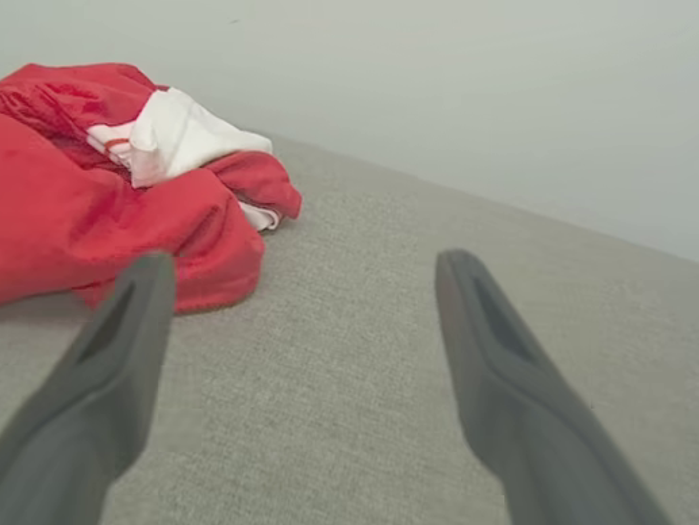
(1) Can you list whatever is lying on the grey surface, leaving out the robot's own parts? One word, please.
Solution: Cloth
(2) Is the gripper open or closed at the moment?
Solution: The gripper is open.
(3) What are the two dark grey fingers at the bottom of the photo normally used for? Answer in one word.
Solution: Gripping
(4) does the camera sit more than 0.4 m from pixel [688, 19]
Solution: Yes
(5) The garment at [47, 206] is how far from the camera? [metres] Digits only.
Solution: 0.266
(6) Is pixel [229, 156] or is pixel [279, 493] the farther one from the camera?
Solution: pixel [229, 156]
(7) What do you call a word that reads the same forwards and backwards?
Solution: A palindrome
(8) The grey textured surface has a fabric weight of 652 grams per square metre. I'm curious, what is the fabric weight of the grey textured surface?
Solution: 652 grams per square metre
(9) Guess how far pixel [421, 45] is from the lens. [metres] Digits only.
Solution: 0.655
